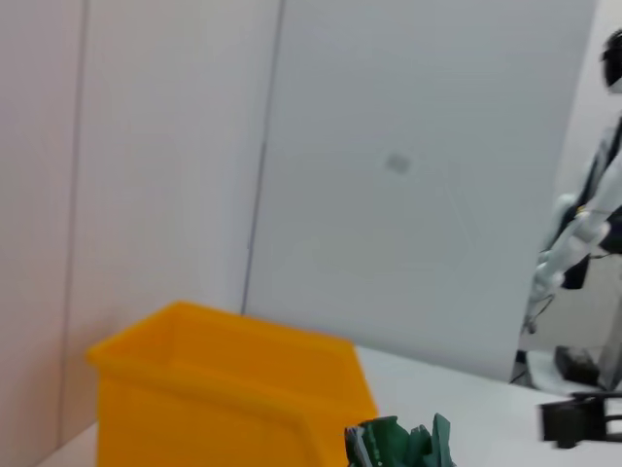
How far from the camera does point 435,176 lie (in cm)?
80.6

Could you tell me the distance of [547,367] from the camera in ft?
7.04

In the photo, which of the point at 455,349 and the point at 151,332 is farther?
the point at 455,349

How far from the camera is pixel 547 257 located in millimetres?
1894

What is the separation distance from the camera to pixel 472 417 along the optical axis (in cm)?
68.8

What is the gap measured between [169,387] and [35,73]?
248 millimetres

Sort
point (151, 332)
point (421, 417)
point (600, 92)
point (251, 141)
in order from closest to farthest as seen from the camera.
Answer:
point (151, 332)
point (421, 417)
point (251, 141)
point (600, 92)

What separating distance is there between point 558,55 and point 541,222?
0.685ft

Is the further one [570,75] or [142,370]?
[570,75]

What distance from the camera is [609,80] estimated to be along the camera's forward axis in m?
1.87

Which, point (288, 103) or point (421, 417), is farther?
point (288, 103)

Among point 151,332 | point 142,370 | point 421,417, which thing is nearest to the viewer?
point 142,370

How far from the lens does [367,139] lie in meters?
0.82

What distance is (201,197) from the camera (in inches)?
27.83

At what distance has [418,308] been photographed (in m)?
0.85

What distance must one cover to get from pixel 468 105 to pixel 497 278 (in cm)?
23.6

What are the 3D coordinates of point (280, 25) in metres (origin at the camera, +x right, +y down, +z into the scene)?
(-0.034, -0.290, 0.822)

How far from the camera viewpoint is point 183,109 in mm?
626

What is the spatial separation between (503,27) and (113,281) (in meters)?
0.56

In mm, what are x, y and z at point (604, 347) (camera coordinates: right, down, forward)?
(1074, 401, 2141)

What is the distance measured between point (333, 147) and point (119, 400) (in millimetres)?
487

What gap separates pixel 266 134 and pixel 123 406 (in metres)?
0.49

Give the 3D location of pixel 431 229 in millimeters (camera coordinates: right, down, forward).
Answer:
(176, -10, 821)
